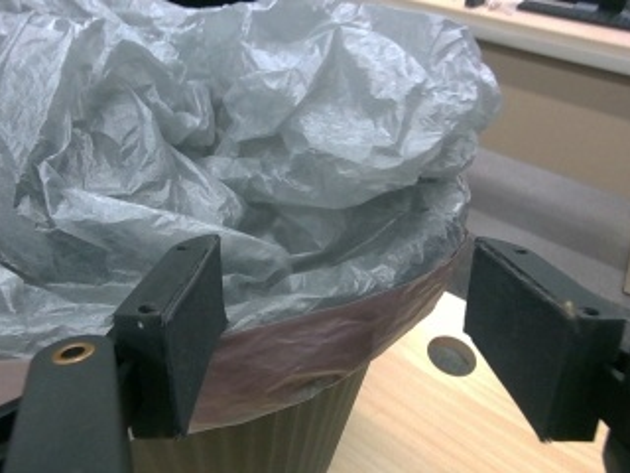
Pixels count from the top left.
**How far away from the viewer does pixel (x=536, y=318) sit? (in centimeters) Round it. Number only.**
8

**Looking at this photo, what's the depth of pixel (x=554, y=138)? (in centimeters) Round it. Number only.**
142

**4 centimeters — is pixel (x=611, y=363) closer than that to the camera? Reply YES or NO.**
NO

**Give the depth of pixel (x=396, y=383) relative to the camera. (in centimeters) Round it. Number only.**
41

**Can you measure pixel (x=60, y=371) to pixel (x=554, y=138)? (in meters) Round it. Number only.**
1.63

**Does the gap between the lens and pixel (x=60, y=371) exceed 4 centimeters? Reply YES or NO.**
YES

